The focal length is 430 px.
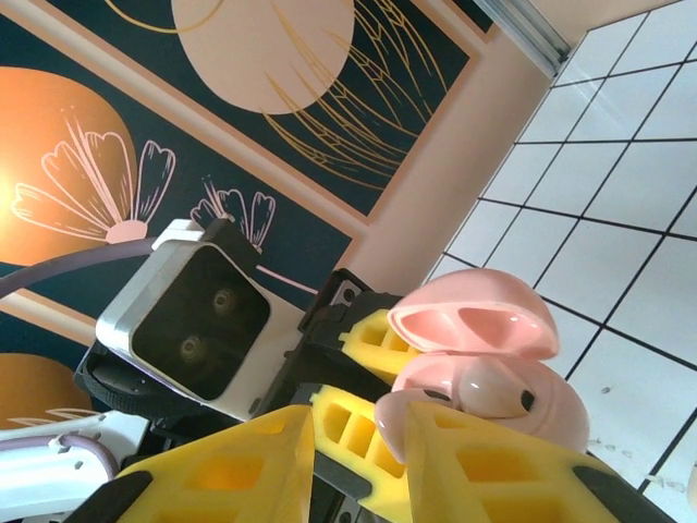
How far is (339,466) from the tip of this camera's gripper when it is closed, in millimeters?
37

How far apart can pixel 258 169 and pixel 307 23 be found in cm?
22.1

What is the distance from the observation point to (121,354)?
130 mm

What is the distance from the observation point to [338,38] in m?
0.633

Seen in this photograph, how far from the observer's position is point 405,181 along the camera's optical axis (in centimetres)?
71.3

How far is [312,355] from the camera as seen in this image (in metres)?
0.167

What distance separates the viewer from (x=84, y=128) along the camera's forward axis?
57.0cm

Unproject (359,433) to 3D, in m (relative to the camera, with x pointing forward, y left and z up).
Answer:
(0.127, -0.003, -0.049)

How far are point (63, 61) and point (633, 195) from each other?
27.29 inches

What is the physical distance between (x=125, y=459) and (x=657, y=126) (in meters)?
0.572

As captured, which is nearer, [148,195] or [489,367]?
[489,367]

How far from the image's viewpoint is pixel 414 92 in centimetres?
68.3

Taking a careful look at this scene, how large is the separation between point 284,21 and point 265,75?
80 mm

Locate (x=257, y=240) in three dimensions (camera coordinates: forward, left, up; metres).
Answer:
(0.673, 0.142, 0.040)

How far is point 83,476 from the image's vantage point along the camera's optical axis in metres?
0.273

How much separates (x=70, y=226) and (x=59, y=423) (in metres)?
0.382

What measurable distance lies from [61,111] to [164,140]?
129 mm

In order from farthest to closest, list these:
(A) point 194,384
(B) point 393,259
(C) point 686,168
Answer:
(B) point 393,259, (C) point 686,168, (A) point 194,384

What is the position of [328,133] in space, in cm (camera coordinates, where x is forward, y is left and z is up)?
(66.4, 3.1, 20.4)

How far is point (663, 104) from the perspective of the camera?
0.461 meters

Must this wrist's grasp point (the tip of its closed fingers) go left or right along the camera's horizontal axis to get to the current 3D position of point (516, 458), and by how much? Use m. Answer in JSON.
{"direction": "right", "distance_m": 0.025}

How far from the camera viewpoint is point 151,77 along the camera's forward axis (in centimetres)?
57.9

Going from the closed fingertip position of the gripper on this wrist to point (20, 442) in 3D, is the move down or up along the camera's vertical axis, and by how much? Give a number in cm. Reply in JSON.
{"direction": "down", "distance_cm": 8.6}

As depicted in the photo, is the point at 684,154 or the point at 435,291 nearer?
the point at 435,291

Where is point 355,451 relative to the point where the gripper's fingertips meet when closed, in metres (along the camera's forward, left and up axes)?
(0.030, 0.000, -0.019)

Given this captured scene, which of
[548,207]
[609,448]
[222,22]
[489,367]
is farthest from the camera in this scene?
[222,22]

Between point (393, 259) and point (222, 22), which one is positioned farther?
point (393, 259)
